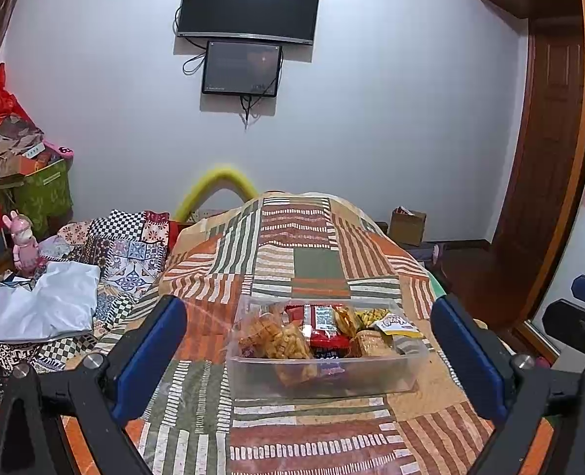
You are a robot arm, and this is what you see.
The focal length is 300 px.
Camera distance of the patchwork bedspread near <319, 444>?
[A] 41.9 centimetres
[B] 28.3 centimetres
B
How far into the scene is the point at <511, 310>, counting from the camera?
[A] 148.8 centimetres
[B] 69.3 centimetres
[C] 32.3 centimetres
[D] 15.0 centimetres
A
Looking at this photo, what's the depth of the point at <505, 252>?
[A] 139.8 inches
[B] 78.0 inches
B
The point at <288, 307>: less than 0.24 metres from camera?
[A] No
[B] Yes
A
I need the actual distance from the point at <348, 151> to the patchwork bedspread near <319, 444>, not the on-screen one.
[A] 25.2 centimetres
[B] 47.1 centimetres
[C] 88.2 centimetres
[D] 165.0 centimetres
D
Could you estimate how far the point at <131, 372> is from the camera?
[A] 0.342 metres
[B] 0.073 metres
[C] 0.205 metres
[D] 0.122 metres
B
